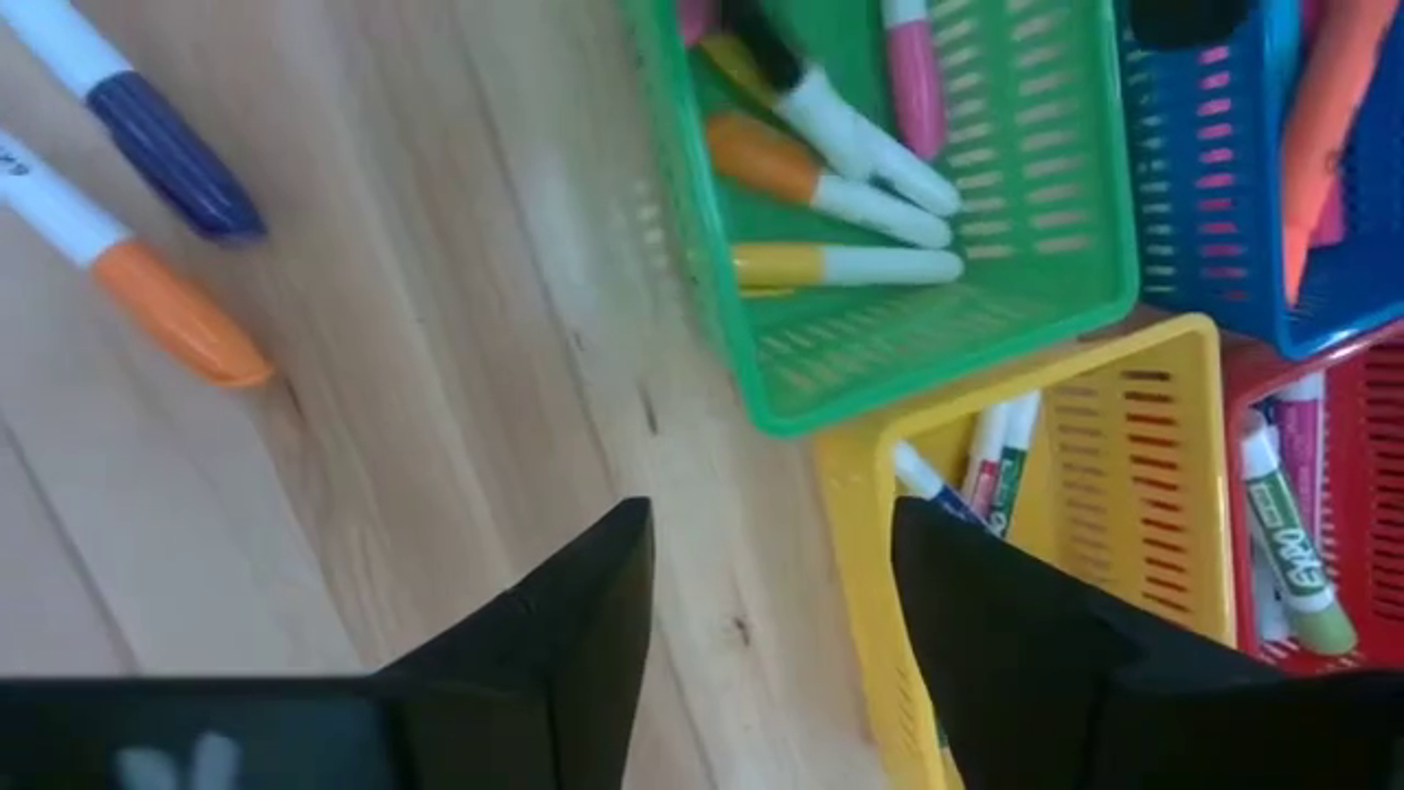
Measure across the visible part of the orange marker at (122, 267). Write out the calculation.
Real size ≈ 1.2 cm
Endpoints: (104, 287), (144, 244)
Size in pixels = √((144 − 104)² + (287 − 244)²) = 59 px
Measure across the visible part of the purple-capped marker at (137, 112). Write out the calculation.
Real size ≈ 1.3 cm
Endpoints: (112, 135), (159, 93)
Size in pixels = √((159 − 112)² + (135 − 93)²) = 63 px
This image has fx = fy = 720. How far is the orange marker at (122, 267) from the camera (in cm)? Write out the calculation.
Depth = focal length × real size ÷ size in pixels = 720 × 1.2 ÷ 59 = 14.6 cm
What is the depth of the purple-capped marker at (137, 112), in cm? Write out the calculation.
Depth = focal length × real size ÷ size in pixels = 720 × 1.3 ÷ 63 = 14.9 cm
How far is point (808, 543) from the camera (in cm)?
22.9
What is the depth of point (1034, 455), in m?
0.248
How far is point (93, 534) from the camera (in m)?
0.163
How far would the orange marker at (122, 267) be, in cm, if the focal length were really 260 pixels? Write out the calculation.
Depth = focal length × real size ÷ size in pixels = 260 × 1.2 ÷ 59 = 5.3 cm
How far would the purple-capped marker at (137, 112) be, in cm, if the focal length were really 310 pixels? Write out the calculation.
Depth = focal length × real size ÷ size in pixels = 310 × 1.3 ÷ 63 = 6.4 cm
